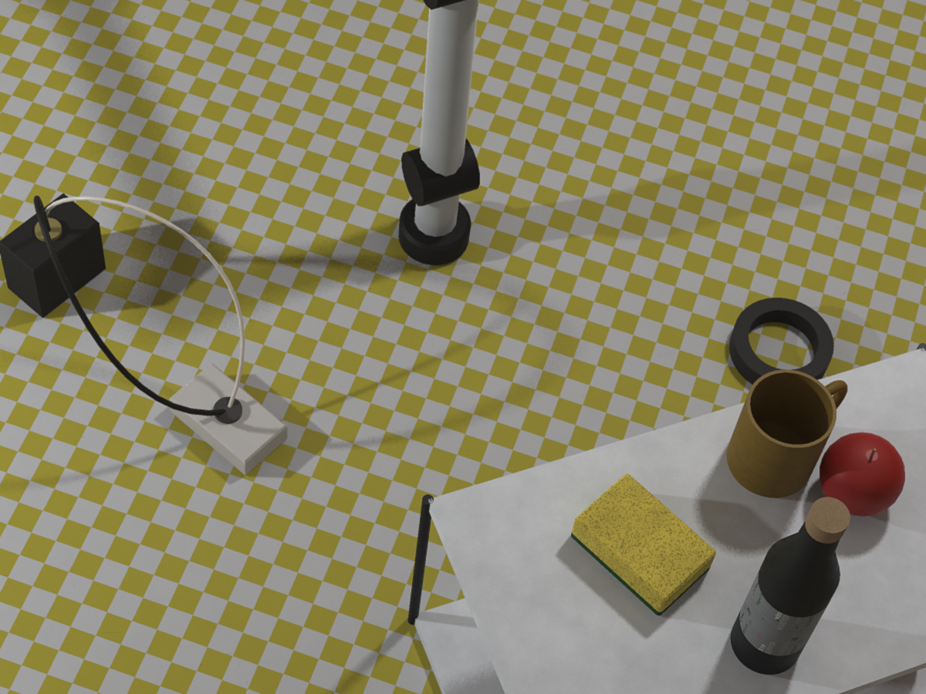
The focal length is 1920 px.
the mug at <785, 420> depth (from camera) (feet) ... 5.6
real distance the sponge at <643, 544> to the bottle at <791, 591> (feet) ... 0.6
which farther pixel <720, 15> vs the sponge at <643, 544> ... pixel <720, 15>
